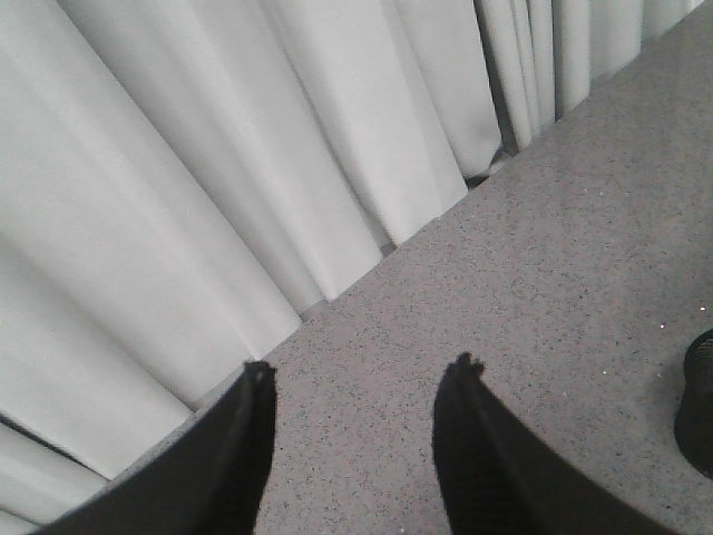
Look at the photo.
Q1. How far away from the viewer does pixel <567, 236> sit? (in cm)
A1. 63.9

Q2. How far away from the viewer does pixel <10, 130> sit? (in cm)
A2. 40.0

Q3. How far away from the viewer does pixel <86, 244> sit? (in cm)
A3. 47.5

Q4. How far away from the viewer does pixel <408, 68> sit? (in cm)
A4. 56.0

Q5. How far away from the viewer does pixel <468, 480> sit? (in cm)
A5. 8.9

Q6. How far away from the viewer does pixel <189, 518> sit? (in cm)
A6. 6.2

